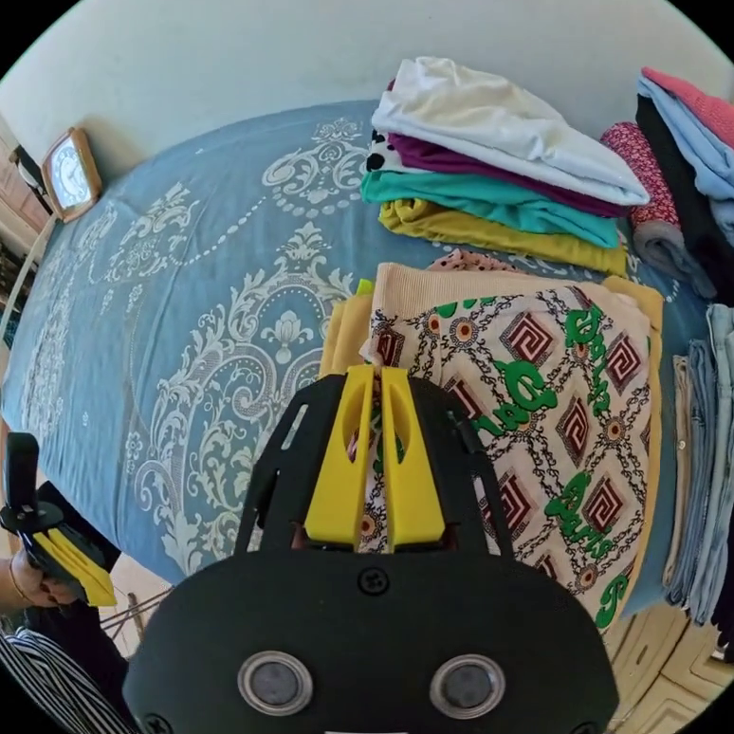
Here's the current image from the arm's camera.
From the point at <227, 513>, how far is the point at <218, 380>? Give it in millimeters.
174

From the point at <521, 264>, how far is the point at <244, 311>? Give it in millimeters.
395

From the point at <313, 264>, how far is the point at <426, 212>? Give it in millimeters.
169

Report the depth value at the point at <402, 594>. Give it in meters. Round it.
0.04

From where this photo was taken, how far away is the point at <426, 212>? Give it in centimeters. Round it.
30

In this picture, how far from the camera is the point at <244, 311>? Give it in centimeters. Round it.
35

